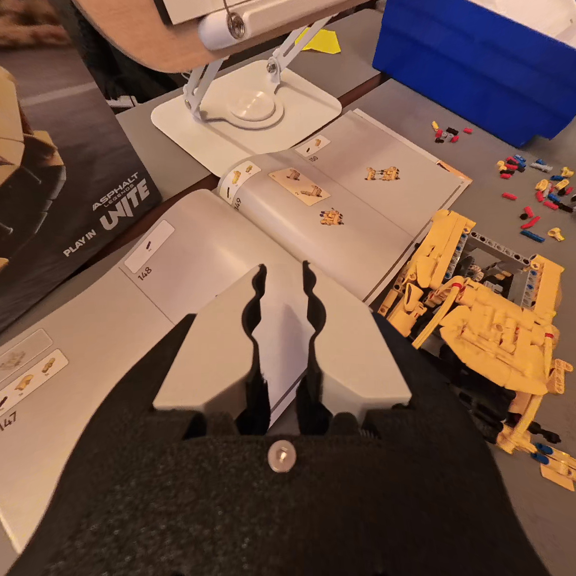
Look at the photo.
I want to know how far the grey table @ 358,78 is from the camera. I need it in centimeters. 38.6 cm, roughly.
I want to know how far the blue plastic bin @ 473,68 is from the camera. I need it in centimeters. 31.9 cm, roughly.
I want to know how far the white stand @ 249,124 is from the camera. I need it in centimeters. 30.8 cm, roughly.
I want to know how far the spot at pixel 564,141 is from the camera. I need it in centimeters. 36.0 cm, roughly.
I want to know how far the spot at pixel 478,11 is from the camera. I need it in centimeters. 28.2 cm, roughly.
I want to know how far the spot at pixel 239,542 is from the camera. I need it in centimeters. 3.9 cm, roughly.
